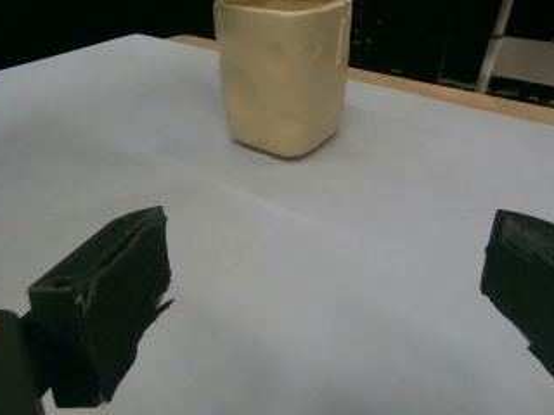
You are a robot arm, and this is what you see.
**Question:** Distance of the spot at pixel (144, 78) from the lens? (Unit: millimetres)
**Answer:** About 465 millimetres.

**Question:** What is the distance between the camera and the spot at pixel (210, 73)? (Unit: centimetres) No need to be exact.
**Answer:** About 47 centimetres.

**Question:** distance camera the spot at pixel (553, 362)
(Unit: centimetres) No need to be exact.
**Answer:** About 7 centimetres.

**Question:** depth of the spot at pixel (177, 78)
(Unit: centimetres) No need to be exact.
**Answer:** About 46 centimetres.

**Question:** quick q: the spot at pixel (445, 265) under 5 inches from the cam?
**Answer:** Nope.

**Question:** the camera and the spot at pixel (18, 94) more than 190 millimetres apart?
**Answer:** Yep.

